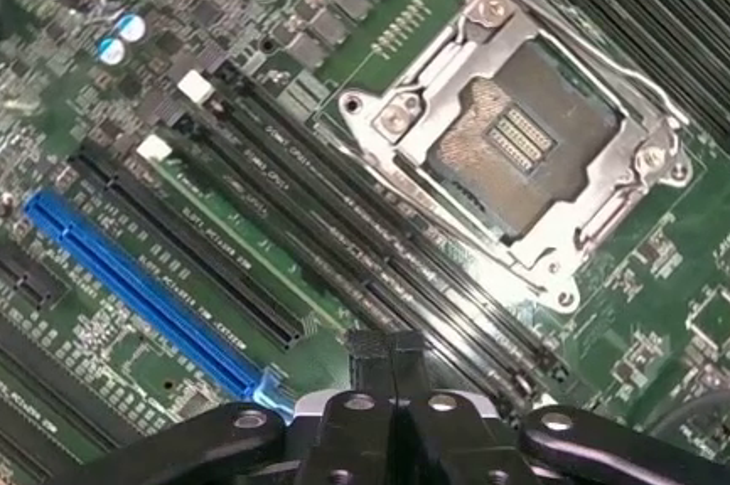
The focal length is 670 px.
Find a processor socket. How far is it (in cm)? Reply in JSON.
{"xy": [516, 132], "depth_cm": 21.4}
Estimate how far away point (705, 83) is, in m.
0.21
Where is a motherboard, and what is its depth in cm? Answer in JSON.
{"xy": [381, 56], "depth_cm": 21.3}
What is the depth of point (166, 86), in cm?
20.9
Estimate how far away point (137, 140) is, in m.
0.21
